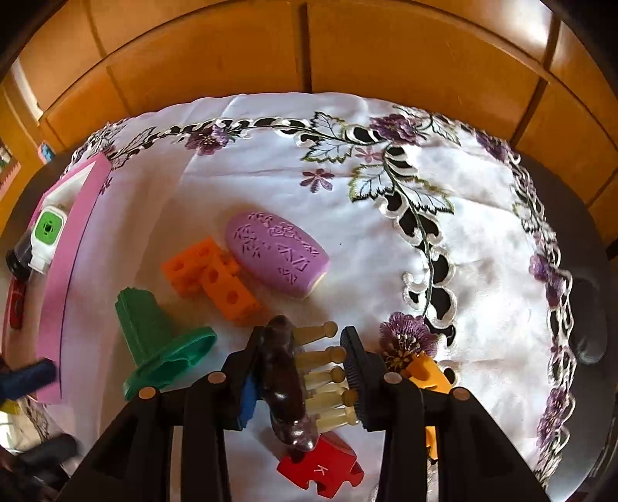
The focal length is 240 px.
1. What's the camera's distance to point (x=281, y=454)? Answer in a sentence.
Point (x=281, y=454) sits about 4.3 in away.
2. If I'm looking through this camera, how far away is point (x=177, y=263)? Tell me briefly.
Estimated at 5.5 in.
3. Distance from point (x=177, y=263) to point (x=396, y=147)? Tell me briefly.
8.7 in or so.
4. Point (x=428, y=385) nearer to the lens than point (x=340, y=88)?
Yes.
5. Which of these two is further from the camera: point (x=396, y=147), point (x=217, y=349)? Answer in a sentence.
Point (x=396, y=147) is the farther one.
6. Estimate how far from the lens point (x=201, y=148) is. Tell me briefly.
8.5 in from the camera.
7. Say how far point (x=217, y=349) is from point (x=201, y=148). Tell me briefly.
approx 8.2 in
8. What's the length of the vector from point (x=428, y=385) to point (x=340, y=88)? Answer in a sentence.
I get 15.4 in.
